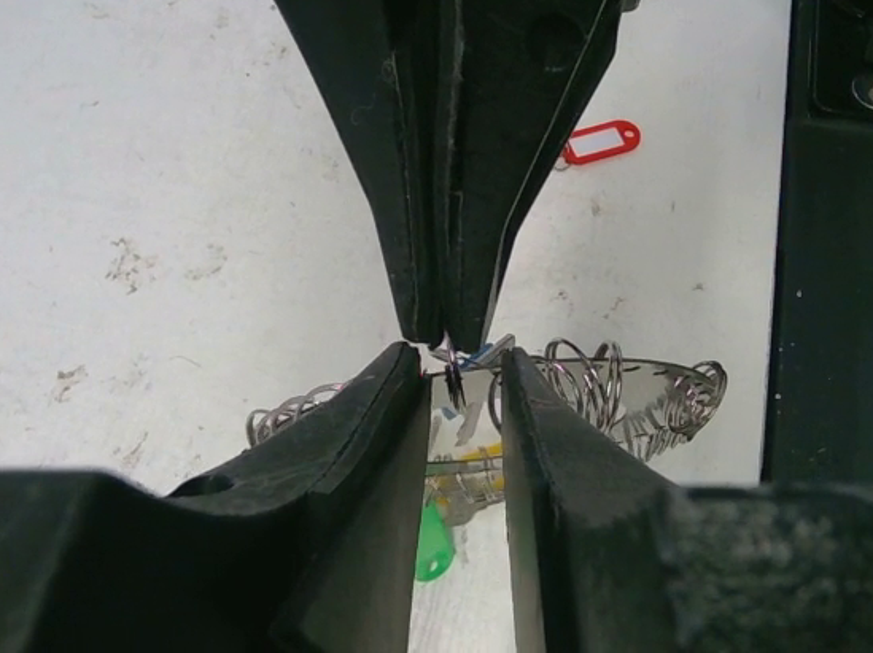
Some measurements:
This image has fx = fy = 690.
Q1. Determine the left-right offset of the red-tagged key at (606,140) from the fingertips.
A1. Roughly 7.5 centimetres to the right.

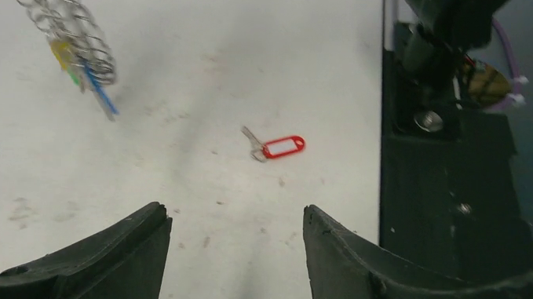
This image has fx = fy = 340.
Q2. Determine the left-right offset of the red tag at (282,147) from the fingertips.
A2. Roughly 4.4 centimetres to the right.

